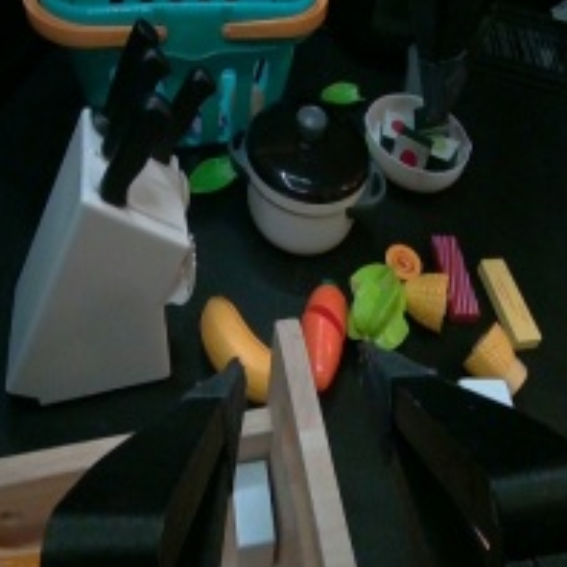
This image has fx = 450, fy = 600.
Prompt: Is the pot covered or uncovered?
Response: The pot is covered.

Prompt: Quick one: the spot at pixel (536, 484) nearer the lens than the point at (507, 303)?
Response: Yes

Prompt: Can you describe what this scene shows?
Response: Toy food and kitchen items are spread over a dark surface, including a yellow banana-like piece, a carrot-like piece, a pot, a bowl and a white knife block. A teal basket with an orange rim stands at the back. Black gripper fingers and part of a light wooden box or tray are in the foreground.

